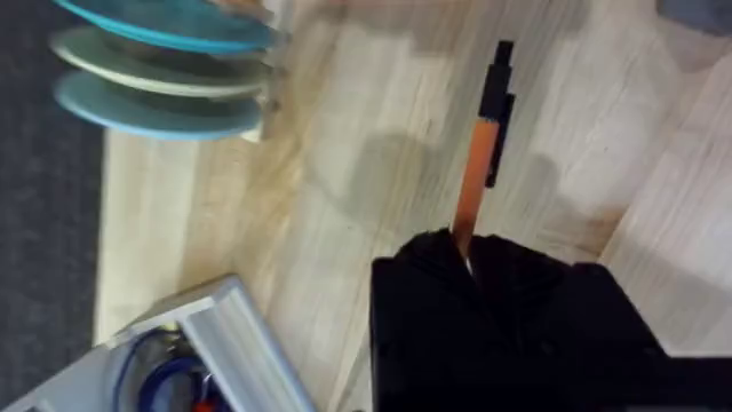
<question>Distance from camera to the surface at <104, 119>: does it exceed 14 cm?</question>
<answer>Yes</answer>
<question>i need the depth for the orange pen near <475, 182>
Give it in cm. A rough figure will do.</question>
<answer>Somewhere near 19 cm.</answer>
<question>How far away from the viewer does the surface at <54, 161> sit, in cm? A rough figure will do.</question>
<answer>The camera is 150 cm from the surface at <54, 161>.</answer>
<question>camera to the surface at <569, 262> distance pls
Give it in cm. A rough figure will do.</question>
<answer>The surface at <569, 262> sits about 31 cm away.</answer>
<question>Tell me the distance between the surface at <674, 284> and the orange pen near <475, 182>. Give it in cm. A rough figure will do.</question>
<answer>The distance is about 21 cm.</answer>
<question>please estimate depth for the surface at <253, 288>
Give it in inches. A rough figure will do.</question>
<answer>Around 15 in.</answer>
